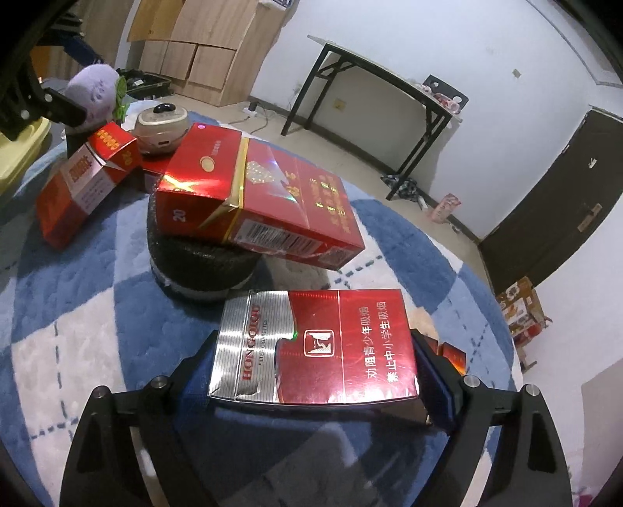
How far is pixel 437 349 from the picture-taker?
0.431 feet

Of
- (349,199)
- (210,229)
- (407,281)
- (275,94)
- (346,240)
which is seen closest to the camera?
(210,229)

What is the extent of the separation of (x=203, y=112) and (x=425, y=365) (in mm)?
1728

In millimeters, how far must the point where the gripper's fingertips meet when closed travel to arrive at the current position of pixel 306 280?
43

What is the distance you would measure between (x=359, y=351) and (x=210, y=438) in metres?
0.083

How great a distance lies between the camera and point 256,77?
4.759 feet

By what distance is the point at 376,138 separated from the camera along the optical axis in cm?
158.1

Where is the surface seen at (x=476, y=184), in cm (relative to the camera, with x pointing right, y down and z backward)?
(127.3, -65.3, -151.0)

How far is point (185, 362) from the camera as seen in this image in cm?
8.1

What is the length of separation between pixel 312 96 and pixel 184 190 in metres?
1.883

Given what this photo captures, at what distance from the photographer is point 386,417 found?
0.398ft

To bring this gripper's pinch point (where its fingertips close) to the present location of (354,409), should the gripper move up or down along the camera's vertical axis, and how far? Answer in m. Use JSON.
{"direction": "down", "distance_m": 0.045}

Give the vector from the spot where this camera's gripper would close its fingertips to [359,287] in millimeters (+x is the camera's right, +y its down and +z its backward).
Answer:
(32, -22, -44)

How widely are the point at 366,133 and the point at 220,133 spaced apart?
181.1 cm

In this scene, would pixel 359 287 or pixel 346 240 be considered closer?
pixel 346 240

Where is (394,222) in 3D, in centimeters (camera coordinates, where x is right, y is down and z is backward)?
(8.5, -4.7, -24.3)

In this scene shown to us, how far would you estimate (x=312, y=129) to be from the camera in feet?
5.383

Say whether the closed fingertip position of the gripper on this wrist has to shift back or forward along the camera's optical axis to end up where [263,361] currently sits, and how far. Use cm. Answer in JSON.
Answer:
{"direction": "back", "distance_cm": 3.8}

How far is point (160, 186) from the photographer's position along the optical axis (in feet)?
0.208

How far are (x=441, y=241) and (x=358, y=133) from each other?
39.19 inches

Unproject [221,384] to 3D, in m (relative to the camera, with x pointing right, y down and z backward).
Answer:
(-0.038, 0.047, -0.084)

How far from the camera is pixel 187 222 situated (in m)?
0.077

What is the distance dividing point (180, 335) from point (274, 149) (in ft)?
0.353

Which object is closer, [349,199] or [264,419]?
[264,419]

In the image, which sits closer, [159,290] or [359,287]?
[159,290]

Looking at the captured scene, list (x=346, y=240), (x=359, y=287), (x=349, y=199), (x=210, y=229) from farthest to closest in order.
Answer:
(x=349, y=199), (x=359, y=287), (x=346, y=240), (x=210, y=229)

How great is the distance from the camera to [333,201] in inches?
4.61
